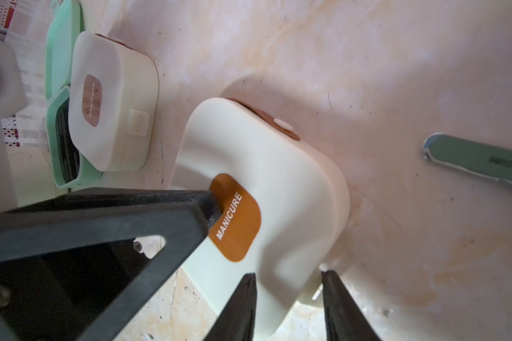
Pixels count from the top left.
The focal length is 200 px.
> fingers to the green-handled clipper how far
I need it in inches.
4.0
